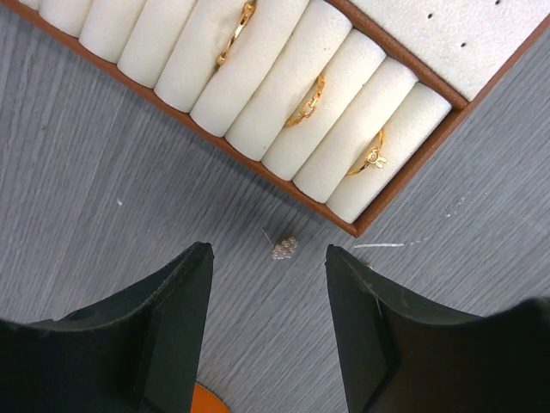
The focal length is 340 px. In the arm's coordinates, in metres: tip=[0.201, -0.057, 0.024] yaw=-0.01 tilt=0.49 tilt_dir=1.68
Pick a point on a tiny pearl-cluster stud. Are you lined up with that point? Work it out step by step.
Tiny pearl-cluster stud: at (285, 248)
Where the gripper would land: (270, 234)
Offset right in the image: about 0.008 m
Offset up in the image: about -0.002 m
Image right, in the arm's axes = (cos(yaw), sin(yaw)) = (cos(-0.01), sin(-0.01)) = (1.000, -0.010)
Image up, in the arm's axes = (-sin(yaw), cos(yaw)) = (0.010, 1.000)
Move = offset right * image right + offset up * image up = 0.008 * (1.000, -0.010) + (-0.002) * (0.010, 1.000) = (0.008, -0.002) m
Goal = tip + move = (0.201, -0.057) + (0.008, -0.002) = (0.209, -0.059) m
Length of the move = sqrt(0.008^2 + (-0.002)^2) = 0.008 m
Lined up (within 0.02 m)? 0.008 < 0.02, so yes
